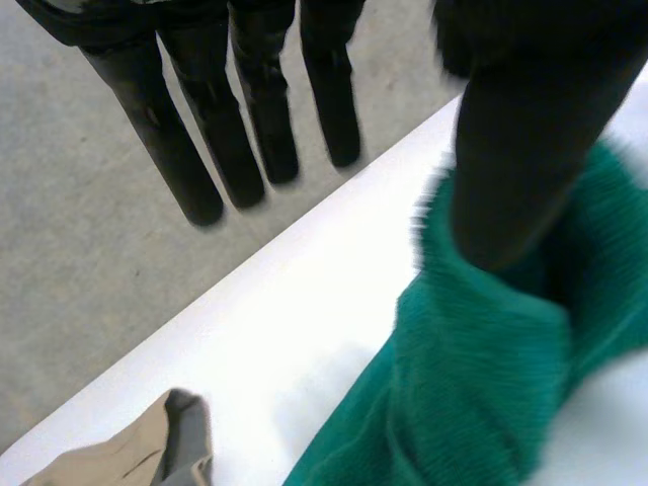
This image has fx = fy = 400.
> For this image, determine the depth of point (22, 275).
0.604 m, roughly.
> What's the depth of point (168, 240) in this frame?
I'd say 0.690 m.
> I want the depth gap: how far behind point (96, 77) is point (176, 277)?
Depth difference is 0.095 m.
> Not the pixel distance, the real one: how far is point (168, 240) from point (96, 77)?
~0.276 m
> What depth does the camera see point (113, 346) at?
0.675 m.
